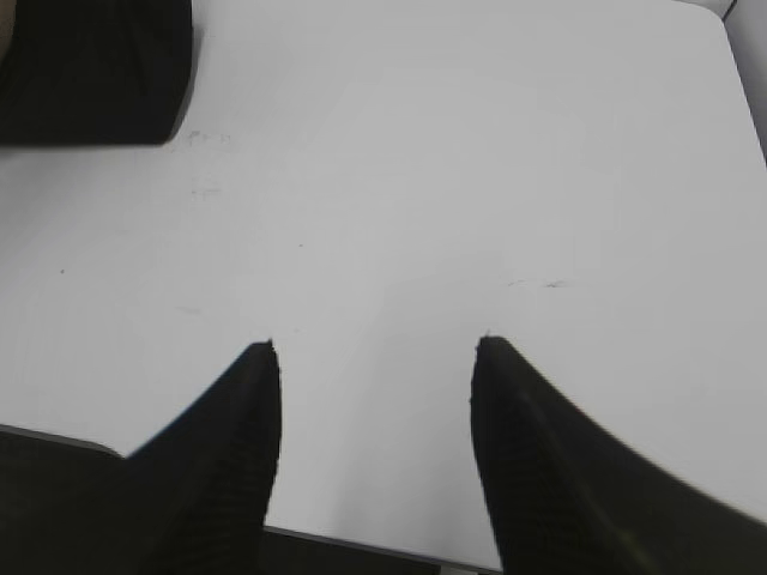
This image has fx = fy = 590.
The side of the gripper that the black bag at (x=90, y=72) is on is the left.
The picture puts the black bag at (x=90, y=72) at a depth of 39.2 cm.
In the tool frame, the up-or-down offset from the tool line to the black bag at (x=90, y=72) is 2.7 cm up.
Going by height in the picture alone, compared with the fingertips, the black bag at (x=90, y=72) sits higher.
